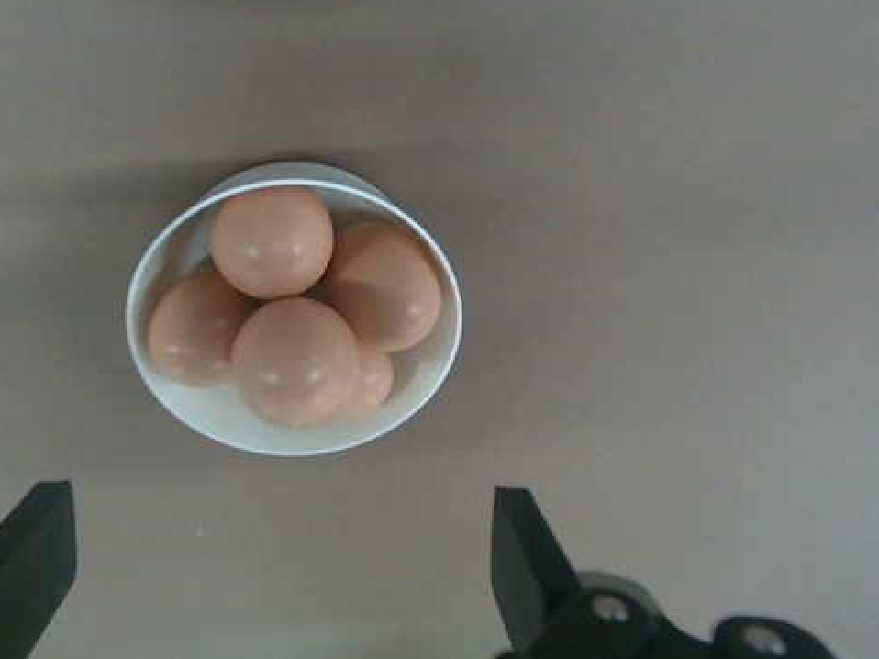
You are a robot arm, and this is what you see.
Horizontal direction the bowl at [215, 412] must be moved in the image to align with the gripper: right.
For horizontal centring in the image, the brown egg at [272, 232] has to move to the right.
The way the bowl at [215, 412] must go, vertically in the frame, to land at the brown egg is up.
